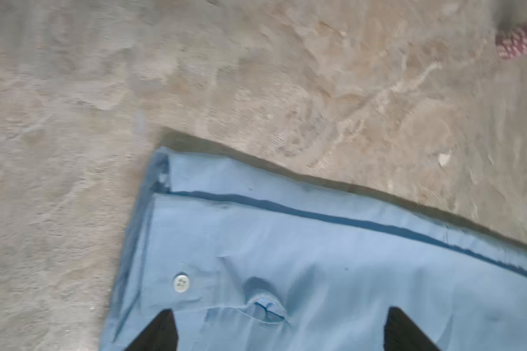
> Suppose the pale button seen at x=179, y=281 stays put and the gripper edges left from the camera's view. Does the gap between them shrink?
yes
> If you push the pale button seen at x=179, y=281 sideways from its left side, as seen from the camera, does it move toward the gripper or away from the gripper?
toward the gripper
